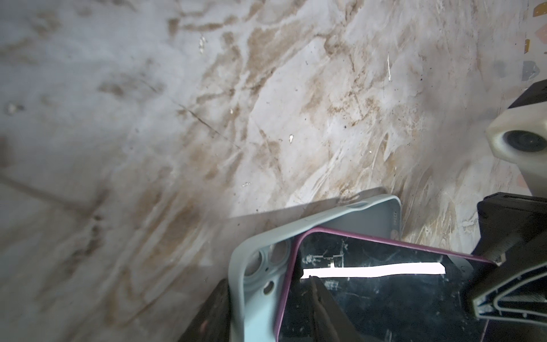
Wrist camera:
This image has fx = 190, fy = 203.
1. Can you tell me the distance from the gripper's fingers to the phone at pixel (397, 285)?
8 centimeters
